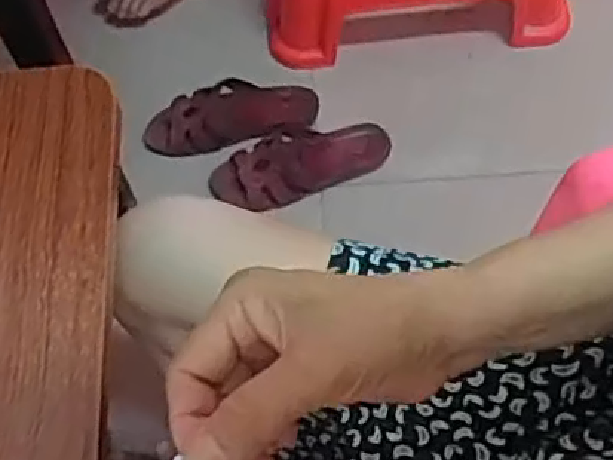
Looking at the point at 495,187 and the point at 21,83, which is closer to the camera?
the point at 21,83

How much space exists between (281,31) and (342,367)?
887 millimetres

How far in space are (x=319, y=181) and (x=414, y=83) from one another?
10.04 inches

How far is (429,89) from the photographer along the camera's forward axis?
1184 mm

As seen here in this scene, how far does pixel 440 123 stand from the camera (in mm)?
1221

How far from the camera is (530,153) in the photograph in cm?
125.0

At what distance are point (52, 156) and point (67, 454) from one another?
161mm

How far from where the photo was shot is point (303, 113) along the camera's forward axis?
109.1 centimetres

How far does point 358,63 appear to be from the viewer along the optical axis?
1153mm

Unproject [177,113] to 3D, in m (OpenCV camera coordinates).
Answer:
(-0.165, -0.149, 1.058)

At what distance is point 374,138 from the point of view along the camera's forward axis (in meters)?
1.023

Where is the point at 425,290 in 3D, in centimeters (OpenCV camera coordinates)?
(4.6, 2.3, 32.5)

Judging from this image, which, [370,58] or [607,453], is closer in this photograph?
[607,453]

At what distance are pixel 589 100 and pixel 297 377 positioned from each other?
3.434 ft

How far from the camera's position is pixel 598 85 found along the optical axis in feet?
3.979

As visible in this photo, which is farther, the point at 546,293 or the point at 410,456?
the point at 410,456

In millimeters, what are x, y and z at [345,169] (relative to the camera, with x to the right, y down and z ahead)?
(47, -73, 1019)

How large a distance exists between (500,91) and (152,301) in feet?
2.578

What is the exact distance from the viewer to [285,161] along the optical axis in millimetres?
1014

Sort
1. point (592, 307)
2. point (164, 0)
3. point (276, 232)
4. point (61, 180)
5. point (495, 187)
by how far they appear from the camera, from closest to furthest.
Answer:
point (592, 307), point (61, 180), point (276, 232), point (495, 187), point (164, 0)

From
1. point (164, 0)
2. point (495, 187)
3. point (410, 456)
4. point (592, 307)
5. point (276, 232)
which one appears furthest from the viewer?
point (164, 0)

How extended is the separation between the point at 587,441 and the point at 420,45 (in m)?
0.829

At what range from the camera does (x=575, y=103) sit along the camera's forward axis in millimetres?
1226
